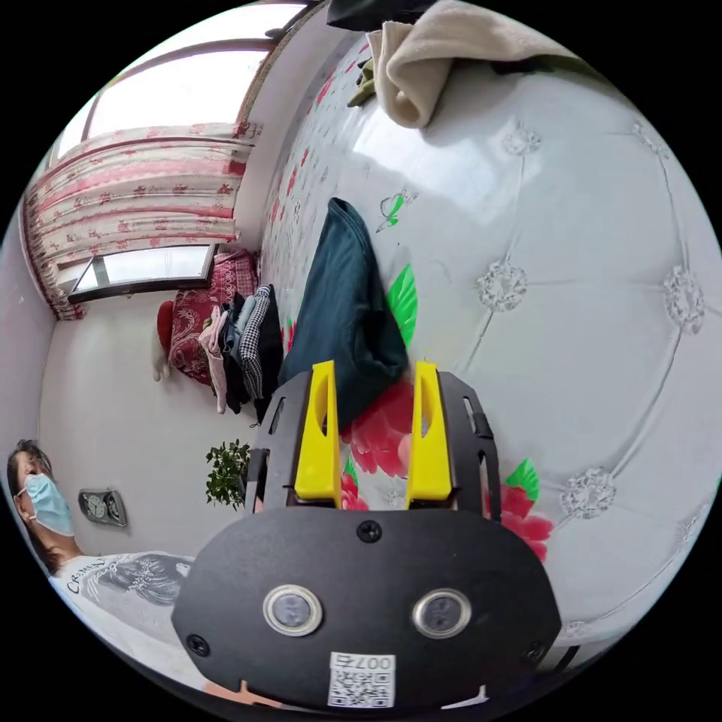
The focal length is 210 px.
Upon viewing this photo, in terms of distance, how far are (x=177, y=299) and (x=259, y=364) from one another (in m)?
1.342

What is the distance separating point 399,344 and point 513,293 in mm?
120

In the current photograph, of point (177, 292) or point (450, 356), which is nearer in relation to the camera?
point (450, 356)

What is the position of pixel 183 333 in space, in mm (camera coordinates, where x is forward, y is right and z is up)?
(1242, -1346, 258)

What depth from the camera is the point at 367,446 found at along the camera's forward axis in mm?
294

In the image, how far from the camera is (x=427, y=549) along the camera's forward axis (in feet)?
0.130

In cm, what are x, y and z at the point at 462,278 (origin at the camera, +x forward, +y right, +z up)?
(15.5, 8.3, 7.4)

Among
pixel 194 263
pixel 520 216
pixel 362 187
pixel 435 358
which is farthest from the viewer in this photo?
pixel 194 263

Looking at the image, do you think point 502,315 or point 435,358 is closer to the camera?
point 502,315

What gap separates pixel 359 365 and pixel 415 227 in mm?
160

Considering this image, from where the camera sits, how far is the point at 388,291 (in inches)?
9.37

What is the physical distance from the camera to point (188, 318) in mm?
1279

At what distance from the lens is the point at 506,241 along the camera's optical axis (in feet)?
0.385

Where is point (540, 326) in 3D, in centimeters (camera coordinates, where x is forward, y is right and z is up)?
(10.7, 11.5, 2.7)

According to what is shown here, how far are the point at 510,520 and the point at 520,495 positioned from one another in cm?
2.6

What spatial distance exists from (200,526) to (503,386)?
2.174 meters

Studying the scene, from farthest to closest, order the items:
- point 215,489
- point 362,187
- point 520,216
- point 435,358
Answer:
point 215,489 > point 362,187 > point 435,358 > point 520,216

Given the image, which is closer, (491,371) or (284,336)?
(491,371)

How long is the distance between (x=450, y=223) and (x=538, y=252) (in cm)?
8.6

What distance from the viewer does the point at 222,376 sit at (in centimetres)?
68.1

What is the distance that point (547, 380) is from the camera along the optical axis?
105 millimetres

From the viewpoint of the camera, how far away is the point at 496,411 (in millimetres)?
136

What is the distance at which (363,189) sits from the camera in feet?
0.894
